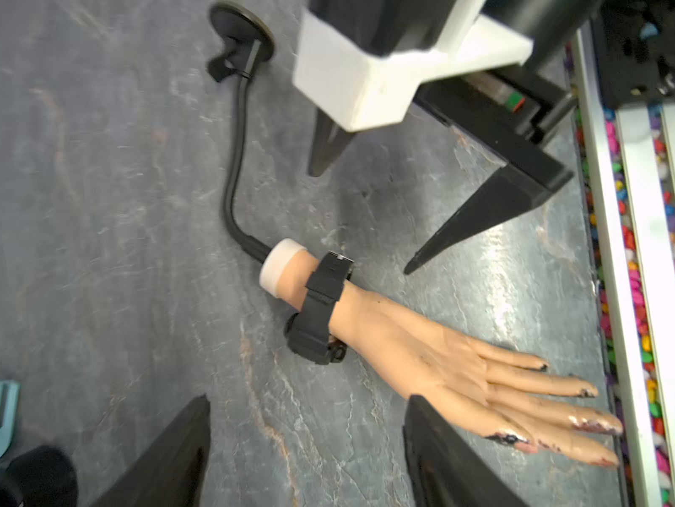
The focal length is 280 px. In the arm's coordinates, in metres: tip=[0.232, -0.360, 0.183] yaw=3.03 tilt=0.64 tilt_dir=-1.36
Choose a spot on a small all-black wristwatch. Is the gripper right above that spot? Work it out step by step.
Small all-black wristwatch: pixel (311, 342)
Spot straight below the gripper: (341, 342)
Gap right in the image ~ -0.019 m
Gap up in the image ~ 0.003 m
Image right, in the arm's axes = (cos(yaw), sin(yaw)) = (cos(3.03), sin(3.03)) = (-0.994, 0.111)
Image up, in the arm's axes = (-sin(yaw), cos(yaw)) = (-0.111, -0.994)
Move = gap right * image right + gap up * image up = -0.019 * (-0.994, 0.111) + 0.003 * (-0.111, -0.994) = (0.019, -0.005) m
Target = tip + move = (0.232, -0.360) + (0.019, -0.005) = (0.251, -0.365) m
Distance to move = sqrt(0.019**2 + (-0.005)**2) = 0.01965 m
Lined up (within 0.02 m)? 0.01965 < 0.02, so yes
